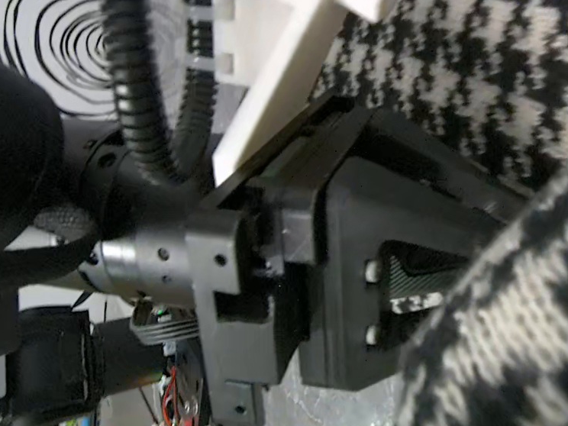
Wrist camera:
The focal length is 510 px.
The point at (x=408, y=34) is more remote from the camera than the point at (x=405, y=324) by 6.6 cm.
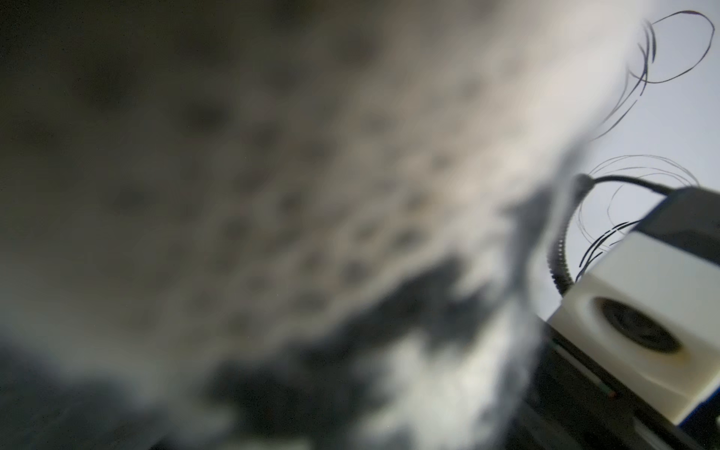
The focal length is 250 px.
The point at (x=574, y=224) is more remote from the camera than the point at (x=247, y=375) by 51.9 cm.
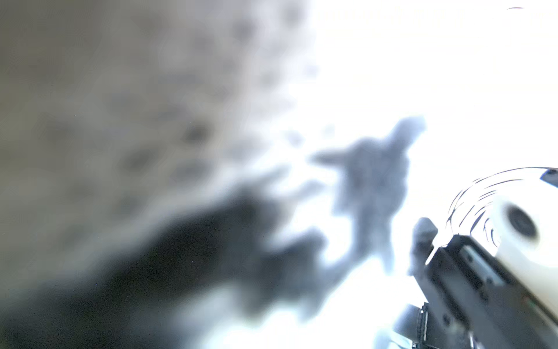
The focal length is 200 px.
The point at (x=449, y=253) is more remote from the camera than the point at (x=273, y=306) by 3.6 cm.
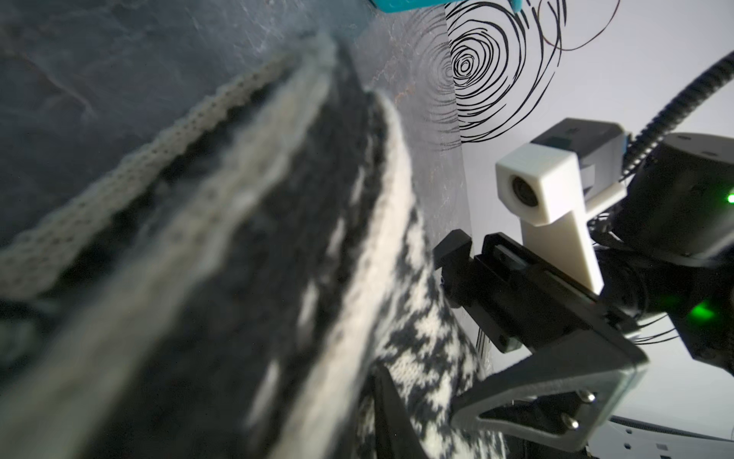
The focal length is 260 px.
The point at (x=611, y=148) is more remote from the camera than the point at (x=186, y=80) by 4.3 cm.
